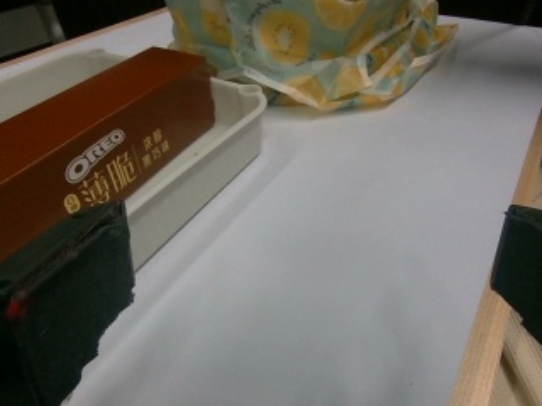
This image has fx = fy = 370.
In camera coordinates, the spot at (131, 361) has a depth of sixteen centimetres.
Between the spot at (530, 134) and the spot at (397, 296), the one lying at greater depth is the spot at (530, 134).
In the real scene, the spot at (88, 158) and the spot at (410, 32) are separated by thirty-two centimetres, point to point.
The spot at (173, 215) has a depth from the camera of twenty centimetres.
